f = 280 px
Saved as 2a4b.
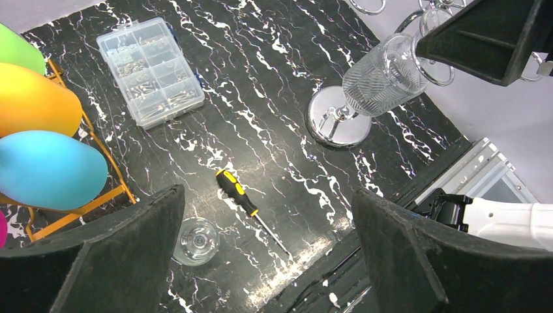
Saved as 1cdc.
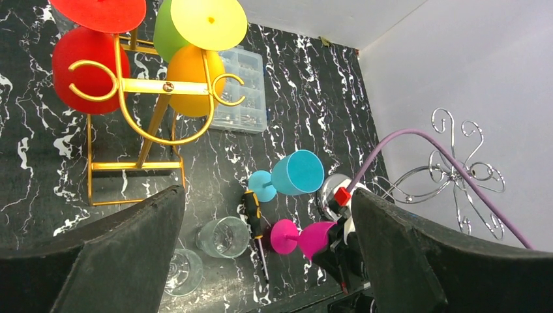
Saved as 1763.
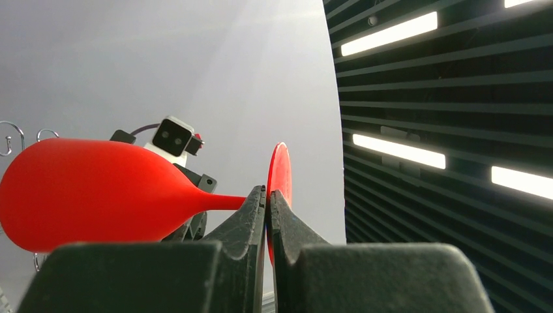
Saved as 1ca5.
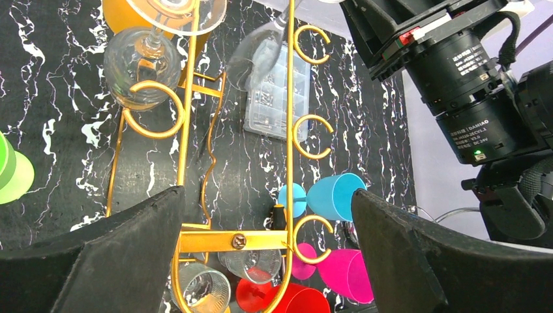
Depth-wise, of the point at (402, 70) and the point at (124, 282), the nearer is the point at (124, 282).
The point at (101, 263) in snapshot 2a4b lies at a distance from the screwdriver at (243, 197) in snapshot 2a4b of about 44.1 cm.
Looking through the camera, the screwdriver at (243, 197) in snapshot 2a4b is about 51.8 cm away.
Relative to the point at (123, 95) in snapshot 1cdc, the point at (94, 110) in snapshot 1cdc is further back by 11.9 cm.
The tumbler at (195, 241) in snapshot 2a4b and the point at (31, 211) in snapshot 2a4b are 30.2 cm apart.
